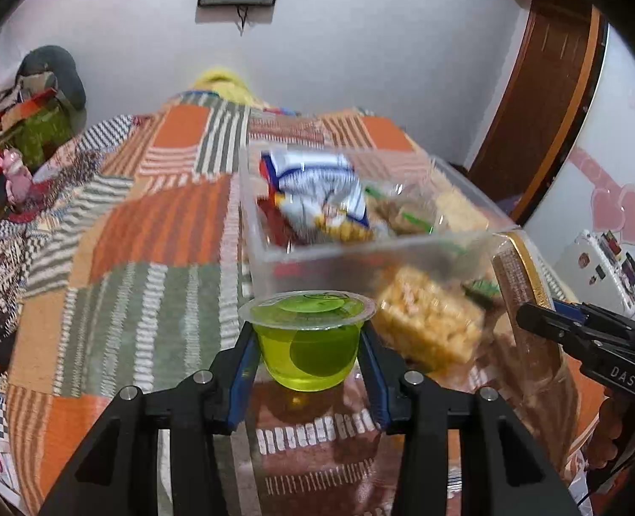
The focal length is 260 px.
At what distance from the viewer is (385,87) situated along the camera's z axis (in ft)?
4.637

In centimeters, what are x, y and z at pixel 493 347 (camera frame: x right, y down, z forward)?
(16.1, 8.1, 18.8)

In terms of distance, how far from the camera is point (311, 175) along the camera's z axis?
0.211 m

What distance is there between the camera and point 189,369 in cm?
15.9

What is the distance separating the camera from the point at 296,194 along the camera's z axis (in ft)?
0.686

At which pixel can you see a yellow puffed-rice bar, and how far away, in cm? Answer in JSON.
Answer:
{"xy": [428, 322], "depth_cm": 13.7}

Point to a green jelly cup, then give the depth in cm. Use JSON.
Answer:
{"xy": [307, 339], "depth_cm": 8.9}

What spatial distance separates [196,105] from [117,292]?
1.916ft

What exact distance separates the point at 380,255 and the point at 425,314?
0.046 metres

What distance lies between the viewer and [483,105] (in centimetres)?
159.5

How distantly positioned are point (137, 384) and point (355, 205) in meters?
0.228

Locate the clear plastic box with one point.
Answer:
(343, 258)

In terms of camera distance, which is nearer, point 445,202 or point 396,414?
point 396,414

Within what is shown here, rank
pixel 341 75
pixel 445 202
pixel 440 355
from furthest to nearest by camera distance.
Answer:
pixel 341 75, pixel 445 202, pixel 440 355

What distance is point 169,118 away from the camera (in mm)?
497

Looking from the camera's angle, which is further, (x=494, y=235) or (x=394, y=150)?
(x=394, y=150)

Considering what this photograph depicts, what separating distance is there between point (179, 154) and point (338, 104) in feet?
4.359

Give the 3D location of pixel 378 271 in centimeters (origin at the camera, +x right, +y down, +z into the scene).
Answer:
(4.2, 0.9, 17.6)

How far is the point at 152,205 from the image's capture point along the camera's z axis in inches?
10.64

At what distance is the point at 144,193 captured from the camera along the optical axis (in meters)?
0.373

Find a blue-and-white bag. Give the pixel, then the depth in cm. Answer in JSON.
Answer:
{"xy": [318, 186], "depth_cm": 20.9}

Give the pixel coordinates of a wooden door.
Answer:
(543, 93)
